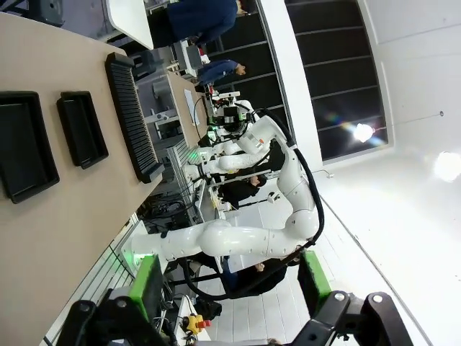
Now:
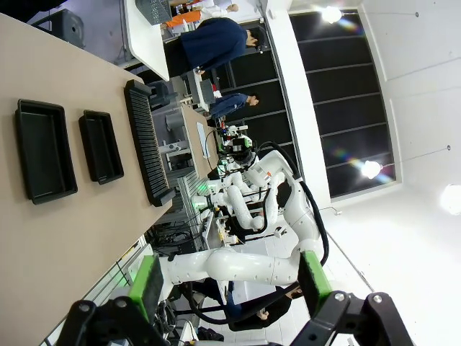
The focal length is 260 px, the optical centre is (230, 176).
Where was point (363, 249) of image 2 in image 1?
[356, 213]
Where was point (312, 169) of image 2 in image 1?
[303, 132]
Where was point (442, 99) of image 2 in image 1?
[435, 65]
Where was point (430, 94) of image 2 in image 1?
[423, 60]
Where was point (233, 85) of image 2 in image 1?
[221, 48]
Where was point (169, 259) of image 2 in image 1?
[162, 236]
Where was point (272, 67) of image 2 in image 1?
[261, 29]
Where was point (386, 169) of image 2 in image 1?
[378, 132]
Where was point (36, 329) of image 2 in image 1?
[32, 333]
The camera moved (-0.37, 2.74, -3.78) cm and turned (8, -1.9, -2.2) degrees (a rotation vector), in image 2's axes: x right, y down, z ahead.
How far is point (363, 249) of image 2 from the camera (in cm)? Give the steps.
In image 1: (356, 213)
Lens distortion: too large to triangulate
Depth ≈ 393.5 cm
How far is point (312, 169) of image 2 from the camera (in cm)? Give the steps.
In image 1: (303, 132)
Lens distortion: small
Without the rotation = (303, 132) rotated by (-8, 1.9, 2.2) degrees = (312, 171)
Shift in y = 171 - 169 = 2 px, too small to triangulate
Depth ≈ 576.4 cm
